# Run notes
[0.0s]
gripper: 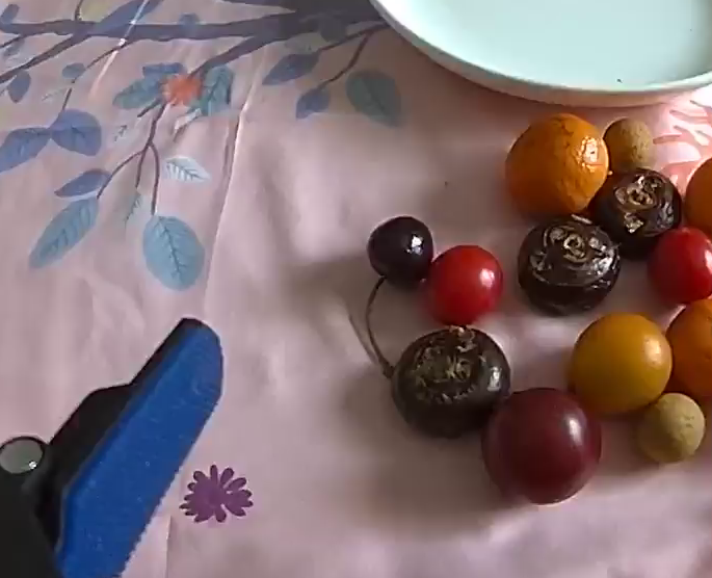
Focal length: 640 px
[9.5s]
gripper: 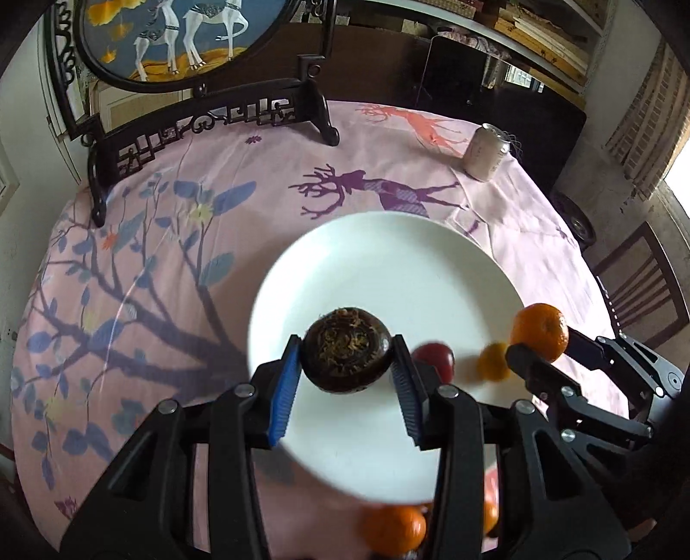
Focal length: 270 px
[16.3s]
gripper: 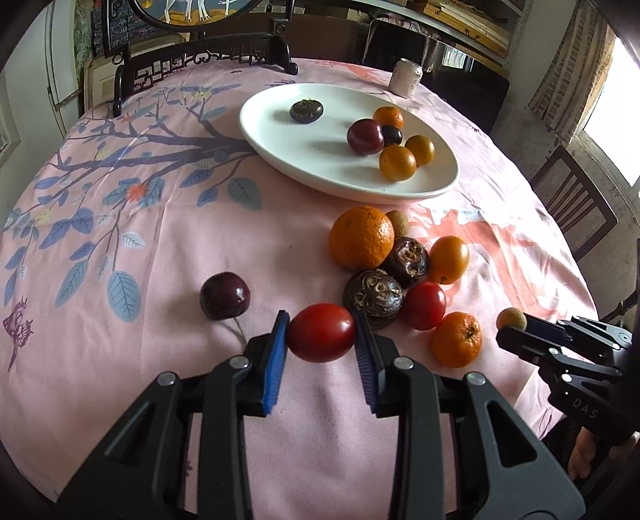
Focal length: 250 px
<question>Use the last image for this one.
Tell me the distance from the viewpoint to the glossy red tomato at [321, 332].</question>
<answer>The estimated depth of the glossy red tomato at [321, 332] from the camera is 0.103 meters.</answer>
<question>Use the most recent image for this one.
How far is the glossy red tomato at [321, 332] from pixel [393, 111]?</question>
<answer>The glossy red tomato at [321, 332] and pixel [393, 111] sit about 0.289 meters from each other.</answer>
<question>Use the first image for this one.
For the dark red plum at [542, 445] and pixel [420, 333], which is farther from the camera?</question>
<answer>Between pixel [420, 333] and the dark red plum at [542, 445], the one that lies farther from the camera is pixel [420, 333].</answer>
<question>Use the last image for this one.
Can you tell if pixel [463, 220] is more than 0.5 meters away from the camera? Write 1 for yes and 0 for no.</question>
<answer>0</answer>
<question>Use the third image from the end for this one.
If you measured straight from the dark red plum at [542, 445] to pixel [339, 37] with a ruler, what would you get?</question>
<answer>Pixel [339, 37] lies at a distance from the dark red plum at [542, 445] of about 0.255 meters.</answer>
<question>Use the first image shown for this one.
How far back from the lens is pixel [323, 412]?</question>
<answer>Pixel [323, 412] sits 0.240 meters from the camera.</answer>
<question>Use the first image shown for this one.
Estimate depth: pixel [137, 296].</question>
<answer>Pixel [137, 296] appears at a camera distance of 0.275 meters.</answer>
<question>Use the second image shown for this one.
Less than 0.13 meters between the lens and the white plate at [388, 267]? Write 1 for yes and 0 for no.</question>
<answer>0</answer>
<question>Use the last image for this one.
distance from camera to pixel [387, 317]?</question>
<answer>The camera is separated from pixel [387, 317] by 0.142 meters.</answer>
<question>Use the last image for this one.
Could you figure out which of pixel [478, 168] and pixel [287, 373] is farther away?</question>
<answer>Of pixel [478, 168] and pixel [287, 373], the one with the larger depth is pixel [478, 168].</answer>
